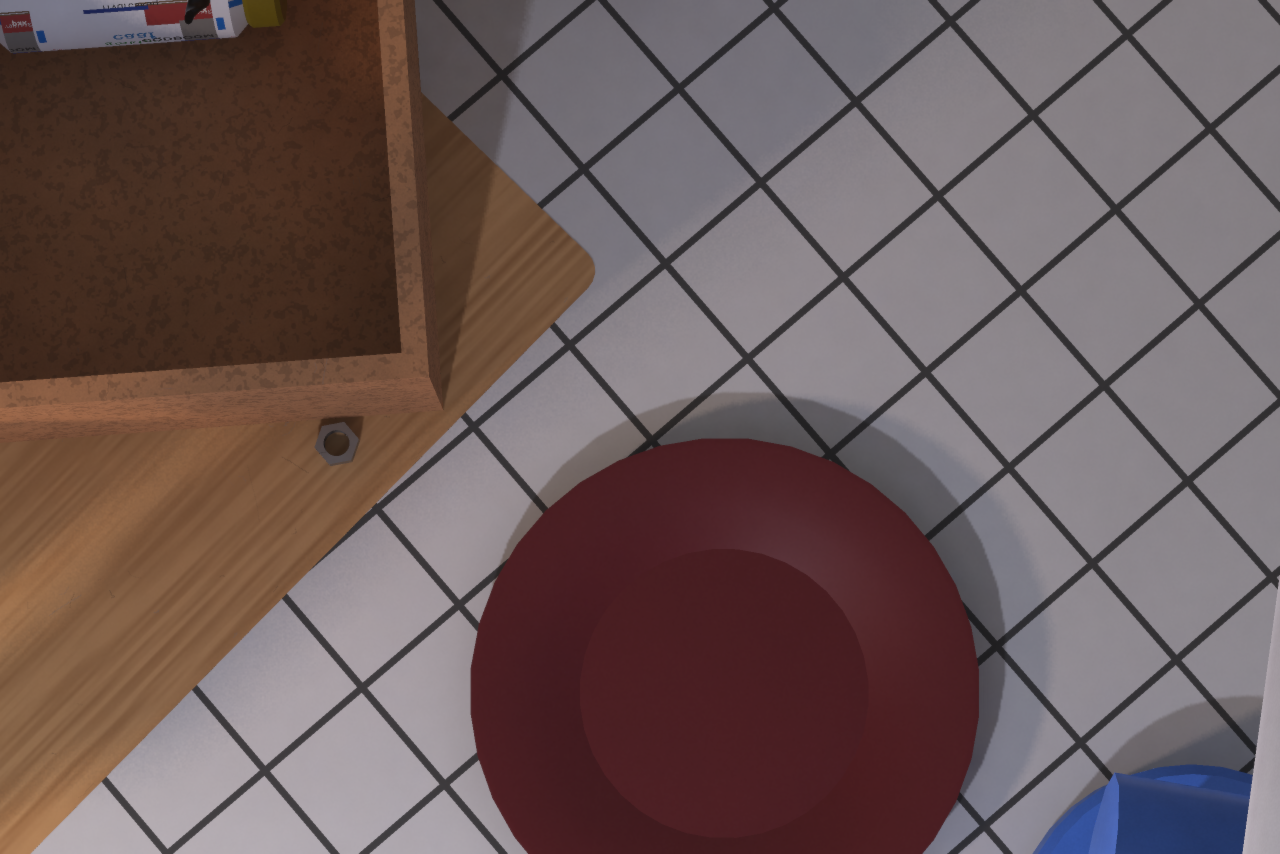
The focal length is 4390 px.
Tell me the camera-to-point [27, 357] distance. 1.81 m
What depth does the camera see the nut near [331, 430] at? 1.80 m
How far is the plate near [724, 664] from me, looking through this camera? 1.79 m
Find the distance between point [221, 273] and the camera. 1.81 m
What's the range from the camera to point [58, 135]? 1.82 m
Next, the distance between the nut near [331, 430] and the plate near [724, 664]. 0.19 m
